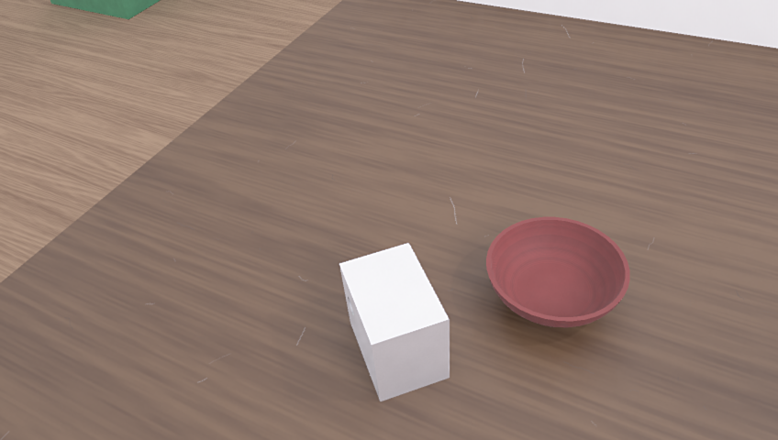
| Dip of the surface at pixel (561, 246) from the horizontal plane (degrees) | 48° |
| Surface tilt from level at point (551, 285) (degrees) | 0° |
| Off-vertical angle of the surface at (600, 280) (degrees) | 47° |
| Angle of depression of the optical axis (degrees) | 44° |
